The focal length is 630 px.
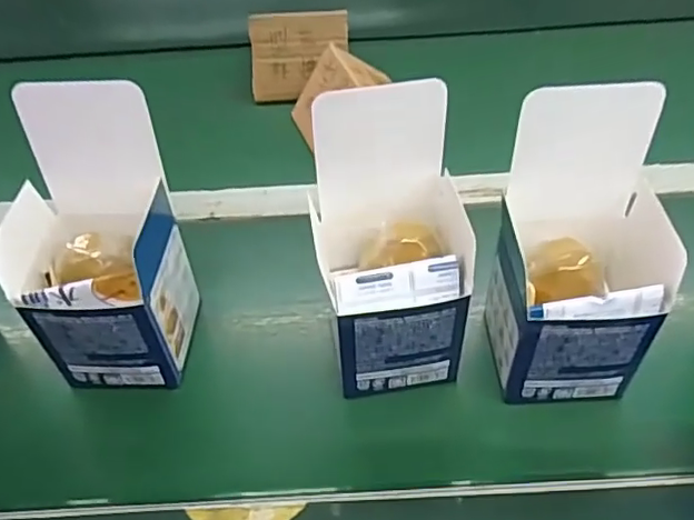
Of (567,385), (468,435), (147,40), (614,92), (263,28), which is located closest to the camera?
(614,92)

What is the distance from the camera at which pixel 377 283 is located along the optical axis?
37.4 centimetres

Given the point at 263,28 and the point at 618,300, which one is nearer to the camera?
the point at 618,300

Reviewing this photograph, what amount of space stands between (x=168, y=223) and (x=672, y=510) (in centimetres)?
36.1

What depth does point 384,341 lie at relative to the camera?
38.6cm

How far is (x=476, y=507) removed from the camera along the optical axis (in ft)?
1.215

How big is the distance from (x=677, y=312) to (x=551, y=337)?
0.163 metres

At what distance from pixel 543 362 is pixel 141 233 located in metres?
0.255

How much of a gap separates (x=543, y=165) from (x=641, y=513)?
21.7 centimetres

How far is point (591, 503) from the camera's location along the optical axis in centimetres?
37.4

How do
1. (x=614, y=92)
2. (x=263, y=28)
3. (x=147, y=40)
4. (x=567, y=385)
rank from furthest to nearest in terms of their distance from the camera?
(x=147, y=40) > (x=263, y=28) > (x=567, y=385) > (x=614, y=92)

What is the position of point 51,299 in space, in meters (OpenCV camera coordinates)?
(-0.180, 0.024, 0.381)

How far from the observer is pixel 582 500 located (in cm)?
37.5

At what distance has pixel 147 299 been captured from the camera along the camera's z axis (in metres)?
0.378

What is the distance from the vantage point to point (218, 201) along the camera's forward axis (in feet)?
1.856

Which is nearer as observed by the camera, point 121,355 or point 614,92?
point 614,92

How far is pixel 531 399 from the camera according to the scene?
411 mm

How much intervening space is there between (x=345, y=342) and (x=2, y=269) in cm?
21.0

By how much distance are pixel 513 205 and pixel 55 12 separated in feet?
2.783

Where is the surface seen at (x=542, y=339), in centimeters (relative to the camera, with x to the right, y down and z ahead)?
(11.5, 4.7, 37.0)

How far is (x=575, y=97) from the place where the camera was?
352 millimetres

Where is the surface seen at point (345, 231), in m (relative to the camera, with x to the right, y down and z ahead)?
(-0.001, -0.018, 0.411)

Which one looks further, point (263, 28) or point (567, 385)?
point (263, 28)
